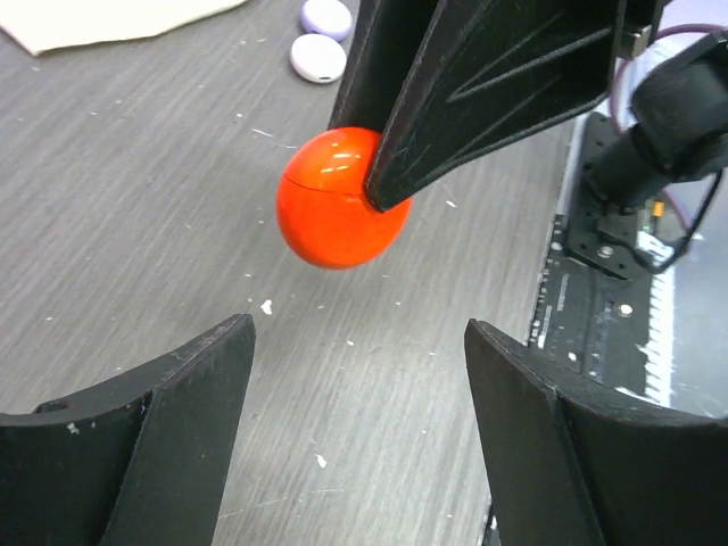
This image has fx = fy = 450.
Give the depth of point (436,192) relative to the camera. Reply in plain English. The depth at point (436,192) is 15.3 in.
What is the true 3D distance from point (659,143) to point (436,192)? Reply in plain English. The Euclidean distance from point (659,143) to point (436,192) measures 7.0 in.
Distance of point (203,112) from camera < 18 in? Yes.
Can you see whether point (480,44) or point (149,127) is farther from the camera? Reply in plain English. Between point (480,44) and point (149,127), the more distant from the lens is point (149,127).
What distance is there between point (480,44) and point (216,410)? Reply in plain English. Point (480,44) and point (216,410) are 4.6 in apart.
